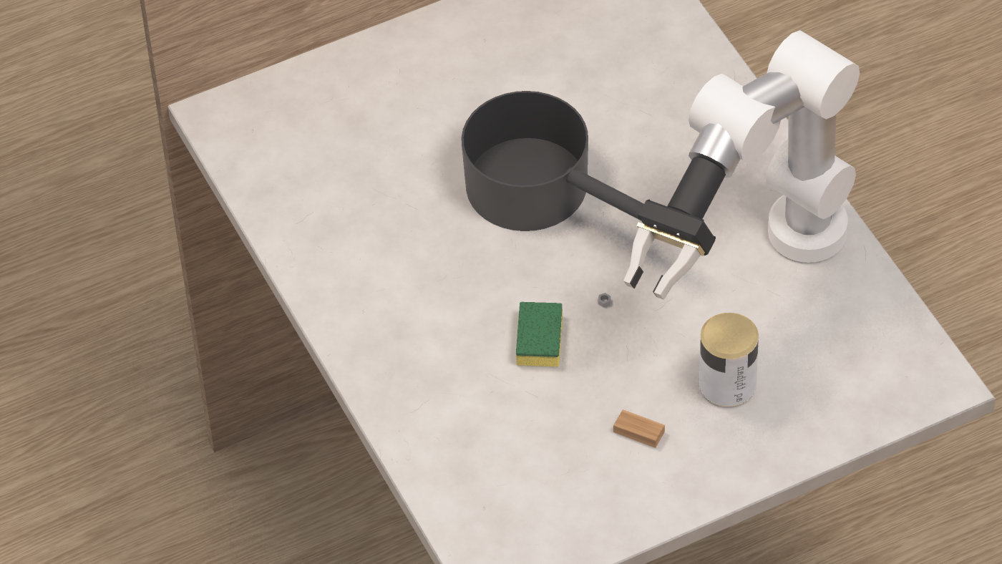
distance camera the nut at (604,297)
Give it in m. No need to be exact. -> ~4.7 m
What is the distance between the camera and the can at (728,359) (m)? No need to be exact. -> ~4.5 m
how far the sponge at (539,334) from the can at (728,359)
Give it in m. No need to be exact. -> ~0.3 m
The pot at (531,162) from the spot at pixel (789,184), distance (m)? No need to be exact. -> ~0.4 m
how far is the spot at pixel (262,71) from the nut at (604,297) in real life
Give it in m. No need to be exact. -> ~0.6 m
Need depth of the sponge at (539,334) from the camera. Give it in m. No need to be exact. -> ~4.6 m
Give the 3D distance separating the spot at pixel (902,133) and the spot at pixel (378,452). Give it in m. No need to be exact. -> ~1.7 m
